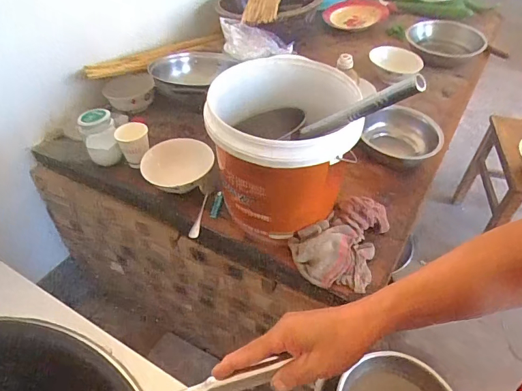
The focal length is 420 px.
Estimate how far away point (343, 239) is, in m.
0.764
